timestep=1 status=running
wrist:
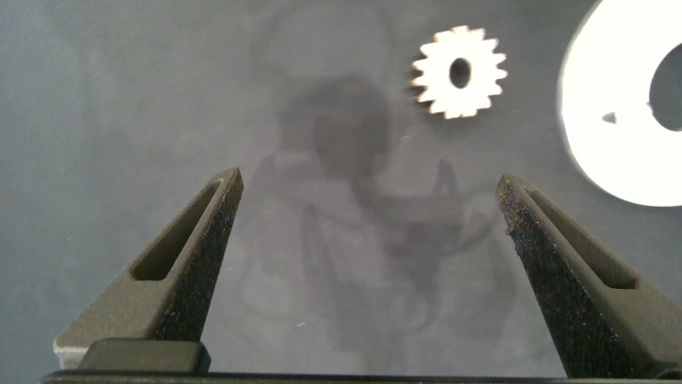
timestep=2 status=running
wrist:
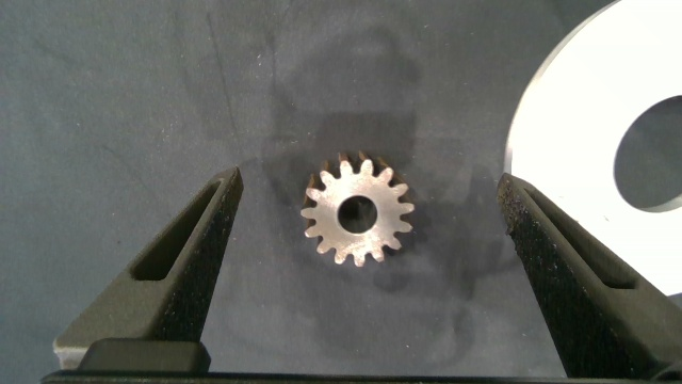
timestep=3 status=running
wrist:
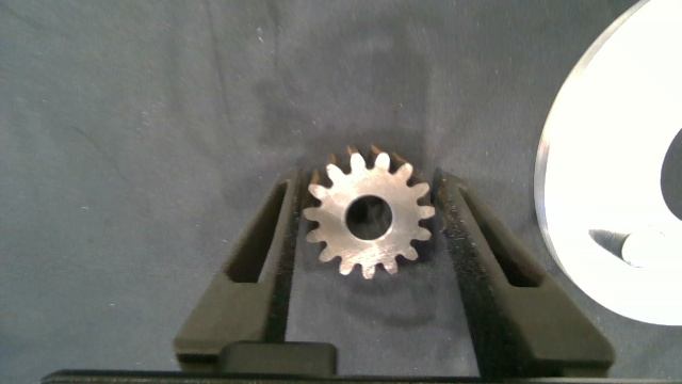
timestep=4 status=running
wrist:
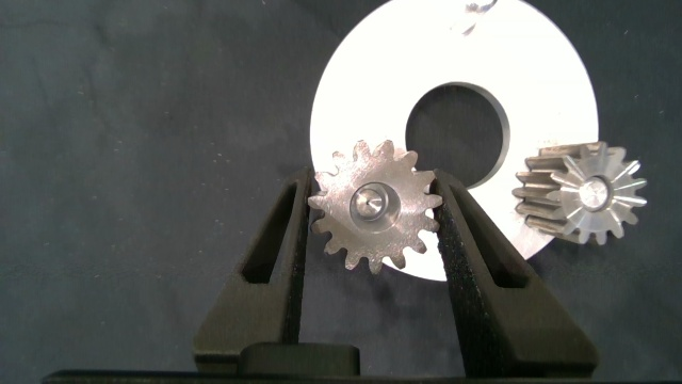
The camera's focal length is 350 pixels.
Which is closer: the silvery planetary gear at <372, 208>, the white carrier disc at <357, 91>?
the silvery planetary gear
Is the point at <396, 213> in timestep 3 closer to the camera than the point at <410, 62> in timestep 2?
yep
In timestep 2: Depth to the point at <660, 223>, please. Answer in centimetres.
approximately 15.8 centimeters
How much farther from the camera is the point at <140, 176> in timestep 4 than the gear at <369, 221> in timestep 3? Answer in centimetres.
3.9 centimeters
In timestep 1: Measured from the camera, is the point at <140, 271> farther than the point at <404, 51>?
nope
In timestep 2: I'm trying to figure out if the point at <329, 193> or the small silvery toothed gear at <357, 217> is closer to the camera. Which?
the point at <329, 193>
